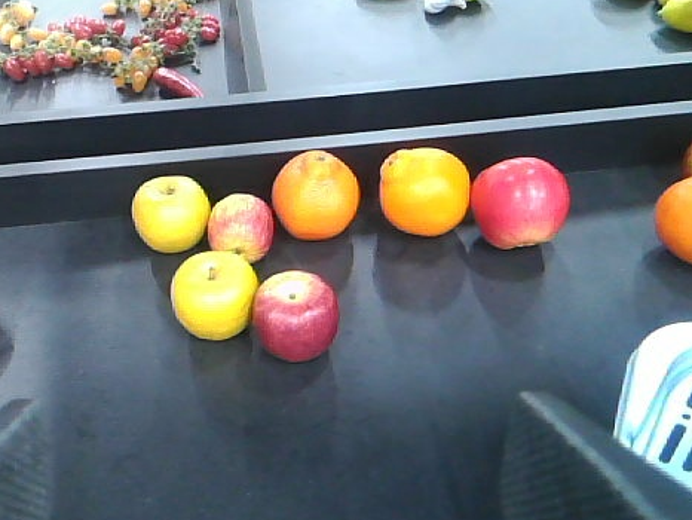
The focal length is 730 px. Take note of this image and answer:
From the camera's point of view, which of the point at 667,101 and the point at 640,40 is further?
the point at 640,40

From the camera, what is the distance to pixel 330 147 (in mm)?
794

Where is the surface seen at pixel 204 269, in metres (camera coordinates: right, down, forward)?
(-0.127, 0.009, 0.651)

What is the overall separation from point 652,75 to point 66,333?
738mm

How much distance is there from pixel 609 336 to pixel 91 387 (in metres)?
0.466

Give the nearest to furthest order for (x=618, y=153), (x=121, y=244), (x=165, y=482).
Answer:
1. (x=165, y=482)
2. (x=121, y=244)
3. (x=618, y=153)

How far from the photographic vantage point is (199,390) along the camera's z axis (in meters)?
0.633

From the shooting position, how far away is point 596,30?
3.688 feet

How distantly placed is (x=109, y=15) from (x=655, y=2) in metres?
0.850

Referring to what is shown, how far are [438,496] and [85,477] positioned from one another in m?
0.274

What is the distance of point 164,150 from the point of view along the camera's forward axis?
793 millimetres

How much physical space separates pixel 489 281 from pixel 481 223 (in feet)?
0.195

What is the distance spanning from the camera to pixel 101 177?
30.29 inches

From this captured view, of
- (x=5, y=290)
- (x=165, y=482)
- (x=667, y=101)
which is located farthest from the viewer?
(x=667, y=101)

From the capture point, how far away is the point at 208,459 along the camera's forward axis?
1.910ft

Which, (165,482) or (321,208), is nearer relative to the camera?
(165,482)

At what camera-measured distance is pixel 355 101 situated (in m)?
0.881

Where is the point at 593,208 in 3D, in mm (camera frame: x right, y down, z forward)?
(266, -56, 832)

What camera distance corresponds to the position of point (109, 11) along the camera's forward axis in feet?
3.756

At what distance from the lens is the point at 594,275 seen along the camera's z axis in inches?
29.65

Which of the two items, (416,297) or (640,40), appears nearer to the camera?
(416,297)

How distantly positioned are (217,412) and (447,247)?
0.305 meters

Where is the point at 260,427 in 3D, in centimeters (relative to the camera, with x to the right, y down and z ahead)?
(-7.1, 13.9, 60.6)
